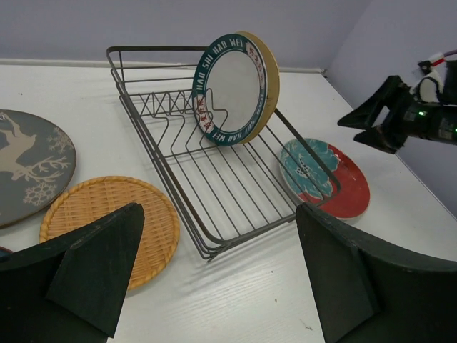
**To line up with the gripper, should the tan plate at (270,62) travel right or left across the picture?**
left

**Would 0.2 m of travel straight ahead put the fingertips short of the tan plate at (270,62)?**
yes

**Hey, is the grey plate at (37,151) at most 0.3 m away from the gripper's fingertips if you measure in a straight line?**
no

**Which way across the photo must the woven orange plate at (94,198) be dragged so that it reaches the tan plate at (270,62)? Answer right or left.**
right

